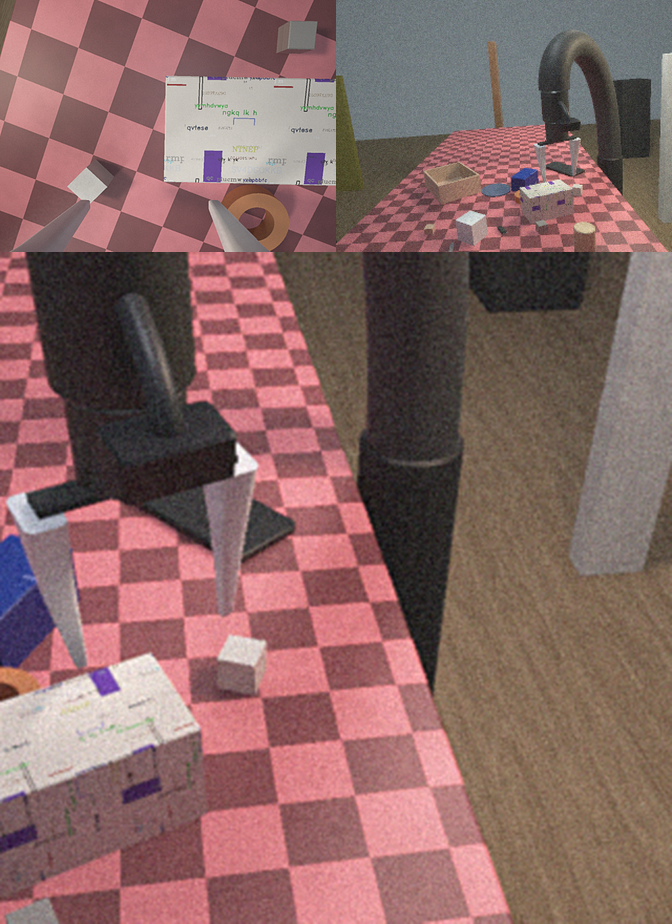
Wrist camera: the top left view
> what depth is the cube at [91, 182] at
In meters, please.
0.194
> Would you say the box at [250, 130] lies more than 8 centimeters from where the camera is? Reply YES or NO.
YES
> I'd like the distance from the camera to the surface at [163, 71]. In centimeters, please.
20.4
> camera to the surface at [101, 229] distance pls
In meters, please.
0.226
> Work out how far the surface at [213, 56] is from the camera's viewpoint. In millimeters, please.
201
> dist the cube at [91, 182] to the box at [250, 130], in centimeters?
13.4
